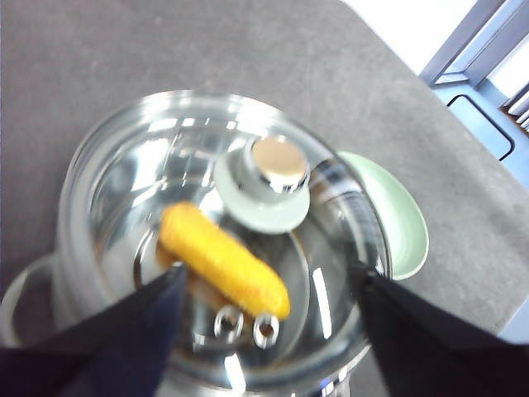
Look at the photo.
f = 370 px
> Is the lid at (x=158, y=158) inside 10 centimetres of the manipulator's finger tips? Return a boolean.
False
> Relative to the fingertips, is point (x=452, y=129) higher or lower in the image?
Higher
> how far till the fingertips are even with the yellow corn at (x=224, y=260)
About 13.6 centimetres
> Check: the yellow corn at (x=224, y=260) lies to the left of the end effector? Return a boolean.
True
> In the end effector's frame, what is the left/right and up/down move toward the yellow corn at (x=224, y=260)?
Left: 3.5 centimetres, down: 7.2 centimetres
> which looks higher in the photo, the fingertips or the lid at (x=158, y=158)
The lid at (x=158, y=158)
